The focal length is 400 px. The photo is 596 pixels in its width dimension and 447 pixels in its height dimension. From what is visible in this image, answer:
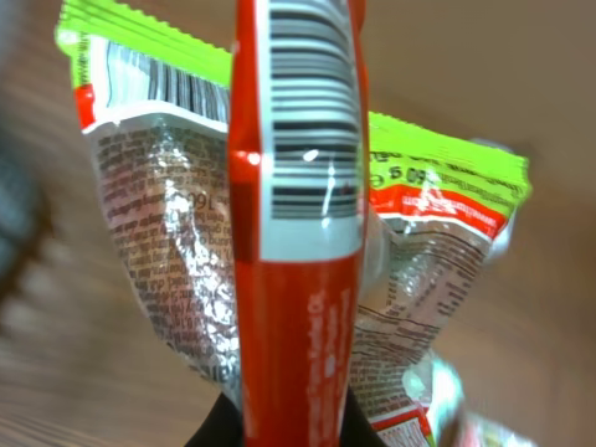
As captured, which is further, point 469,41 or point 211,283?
point 469,41

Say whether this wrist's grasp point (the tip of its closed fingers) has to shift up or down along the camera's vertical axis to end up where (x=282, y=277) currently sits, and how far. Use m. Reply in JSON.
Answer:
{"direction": "up", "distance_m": 0.027}

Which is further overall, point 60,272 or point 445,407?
point 445,407

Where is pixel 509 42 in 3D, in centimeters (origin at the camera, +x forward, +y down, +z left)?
(45.4, -20.3, -23.8)

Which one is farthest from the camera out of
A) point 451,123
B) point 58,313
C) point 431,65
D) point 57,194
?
point 451,123

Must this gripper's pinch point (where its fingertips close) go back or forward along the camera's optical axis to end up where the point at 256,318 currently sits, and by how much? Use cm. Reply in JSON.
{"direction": "back", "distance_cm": 4.1}

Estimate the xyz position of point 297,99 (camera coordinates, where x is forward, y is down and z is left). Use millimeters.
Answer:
(54, -16, 0)

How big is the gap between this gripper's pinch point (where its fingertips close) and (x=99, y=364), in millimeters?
371

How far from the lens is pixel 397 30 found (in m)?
0.479

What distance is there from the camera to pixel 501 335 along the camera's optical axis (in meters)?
0.551

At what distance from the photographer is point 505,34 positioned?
44.6 centimetres

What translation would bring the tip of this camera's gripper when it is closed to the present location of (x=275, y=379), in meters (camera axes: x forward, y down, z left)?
(-0.041, -0.013, 0.000)

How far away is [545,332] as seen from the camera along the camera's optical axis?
0.577 metres

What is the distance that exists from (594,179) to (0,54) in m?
0.823

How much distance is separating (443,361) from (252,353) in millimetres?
520

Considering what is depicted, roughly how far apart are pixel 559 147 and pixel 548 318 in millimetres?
247

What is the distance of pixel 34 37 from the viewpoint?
0.473 m

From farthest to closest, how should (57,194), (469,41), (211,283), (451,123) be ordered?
(451,123), (469,41), (57,194), (211,283)

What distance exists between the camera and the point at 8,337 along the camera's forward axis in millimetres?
376

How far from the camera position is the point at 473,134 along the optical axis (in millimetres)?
604

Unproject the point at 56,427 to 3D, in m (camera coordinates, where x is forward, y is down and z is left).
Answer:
(0.367, 0.190, 0.225)

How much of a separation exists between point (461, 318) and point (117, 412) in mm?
426

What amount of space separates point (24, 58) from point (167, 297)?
1.718ft

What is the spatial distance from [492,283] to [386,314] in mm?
510

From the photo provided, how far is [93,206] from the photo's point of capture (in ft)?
1.429

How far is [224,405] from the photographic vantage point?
66mm

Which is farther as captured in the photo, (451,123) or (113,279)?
(451,123)
